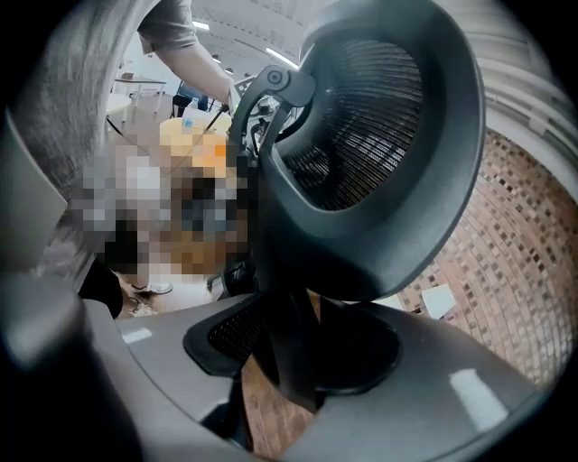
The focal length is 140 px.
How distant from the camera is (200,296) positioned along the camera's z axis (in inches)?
29.69
